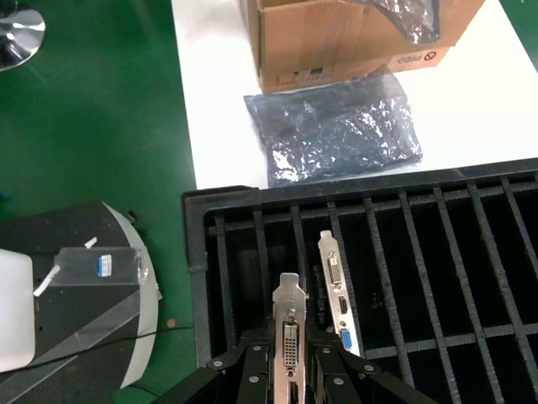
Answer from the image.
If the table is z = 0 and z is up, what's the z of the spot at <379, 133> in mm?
35
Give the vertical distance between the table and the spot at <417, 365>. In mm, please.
89
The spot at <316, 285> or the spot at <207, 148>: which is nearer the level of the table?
spot at <207, 148>
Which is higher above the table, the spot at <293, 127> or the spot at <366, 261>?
spot at <366, 261>
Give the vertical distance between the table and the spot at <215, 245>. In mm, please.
117
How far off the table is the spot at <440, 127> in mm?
0
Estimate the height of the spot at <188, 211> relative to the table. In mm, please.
150
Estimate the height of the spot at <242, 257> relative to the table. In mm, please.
20
